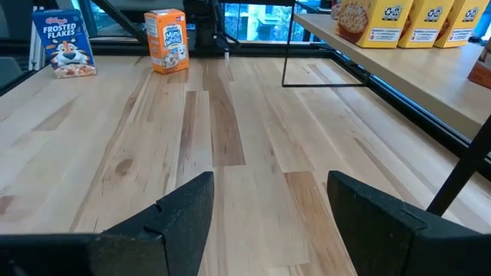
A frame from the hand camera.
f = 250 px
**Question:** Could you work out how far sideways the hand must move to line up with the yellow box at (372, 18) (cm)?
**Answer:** Right 11.8 cm

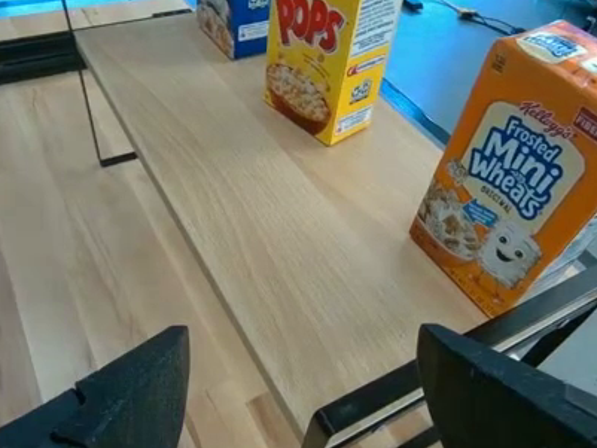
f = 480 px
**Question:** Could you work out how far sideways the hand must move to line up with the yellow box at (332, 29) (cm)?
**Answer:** Right 3.0 cm

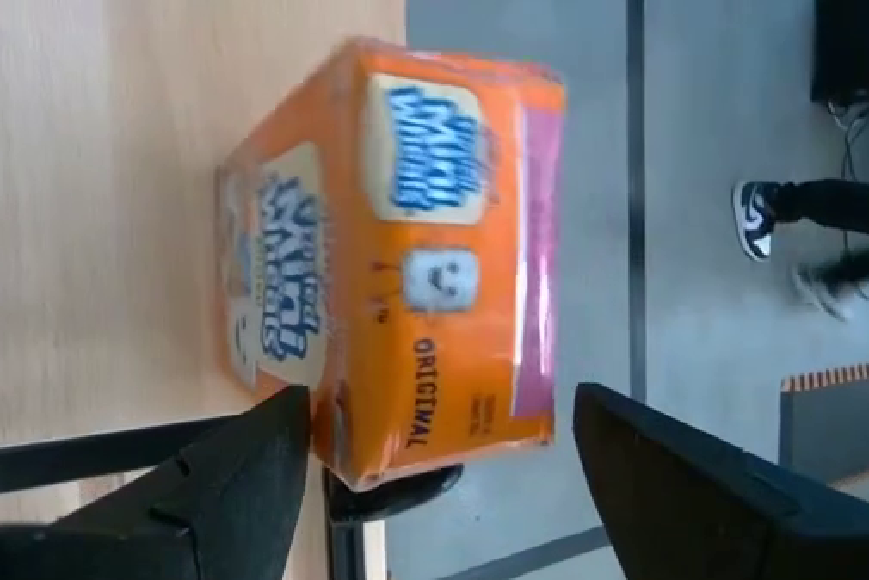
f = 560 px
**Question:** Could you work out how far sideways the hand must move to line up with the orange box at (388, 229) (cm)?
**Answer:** Left 1.2 cm

